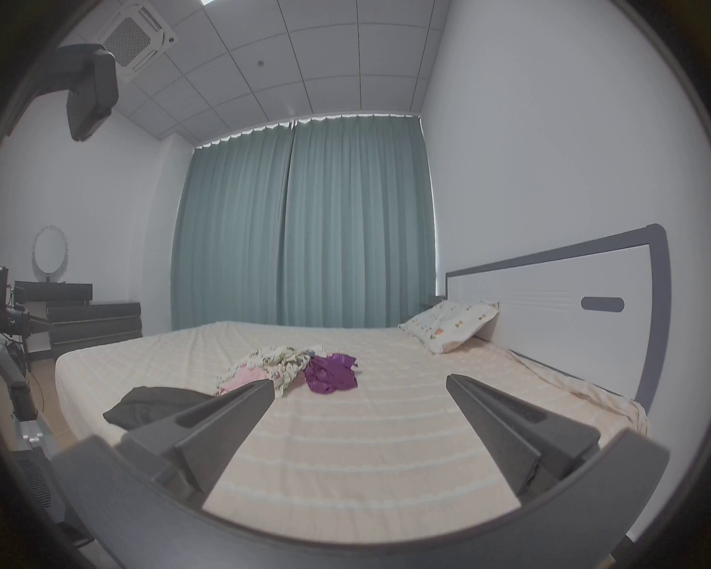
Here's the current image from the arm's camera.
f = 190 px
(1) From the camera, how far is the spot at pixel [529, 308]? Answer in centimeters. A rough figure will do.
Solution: 62 cm
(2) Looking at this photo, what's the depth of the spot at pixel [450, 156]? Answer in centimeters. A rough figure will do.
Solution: 131 cm
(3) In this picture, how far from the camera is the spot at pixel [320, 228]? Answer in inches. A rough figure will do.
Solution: 75 in
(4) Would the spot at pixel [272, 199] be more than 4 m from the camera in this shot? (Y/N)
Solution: N
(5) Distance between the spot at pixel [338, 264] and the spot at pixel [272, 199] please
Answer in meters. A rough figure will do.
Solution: 1.07 m
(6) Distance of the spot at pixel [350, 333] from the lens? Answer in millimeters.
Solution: 1325 mm
